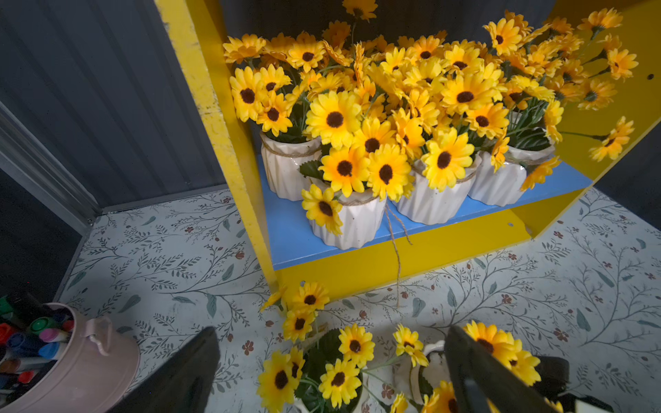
How far to go forward till I'm level with the sunflower pot @ (494, 190) (centimetres)?
About 21 centimetres along the axis.

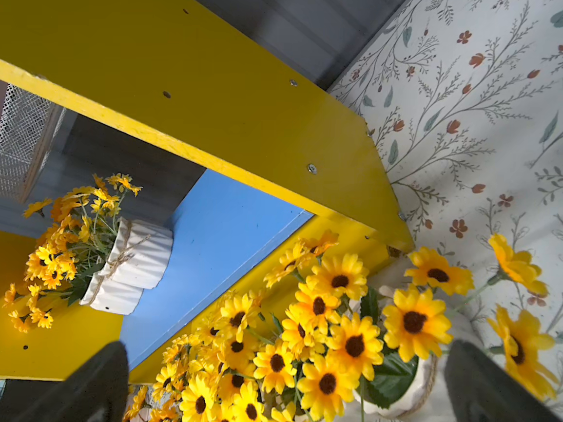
How far to go forward till I'm level with the blue board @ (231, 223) (centimetres)?
About 25 centimetres along the axis.

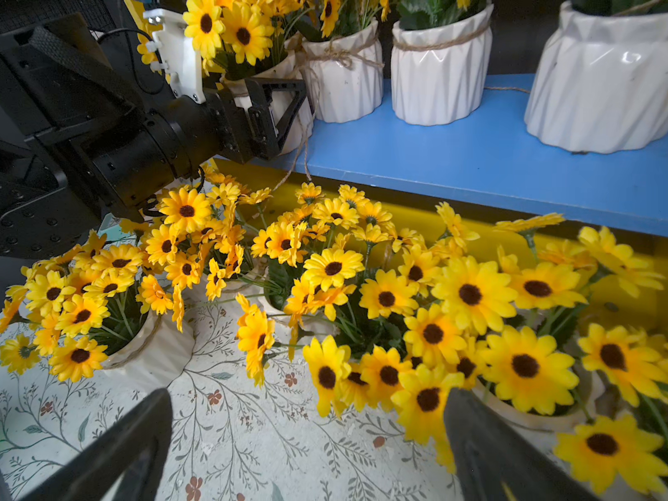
How far to go forward till I'm level with the sunflower @ (532, 374) (centimetres)?
About 4 centimetres along the axis.

